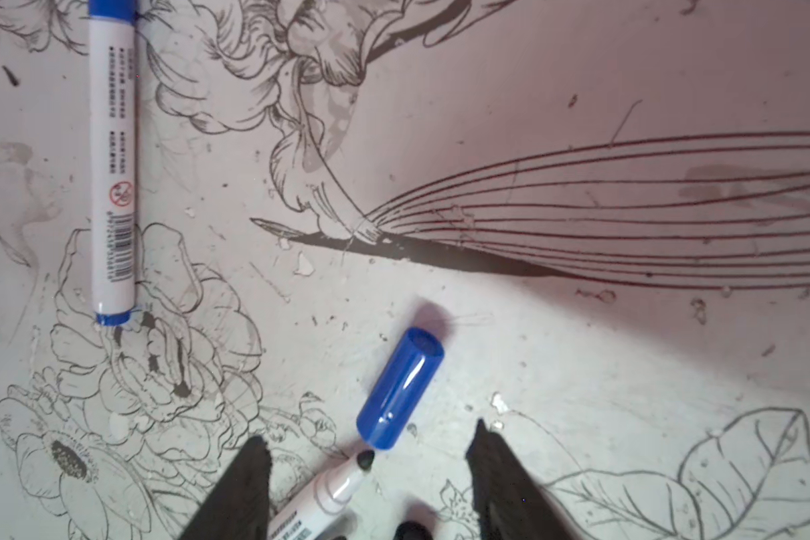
For the fingertips to be even with the stubby blue plastic cap located at x=401, y=397, the arm must advance 3 cm.
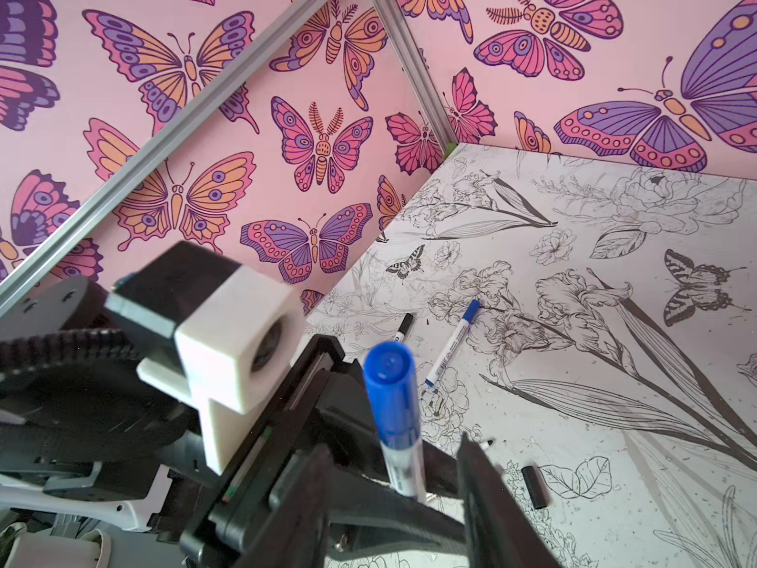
For the fingertips to be even with the loose black cap located at x=534, y=487, the arm must advance 14 cm.
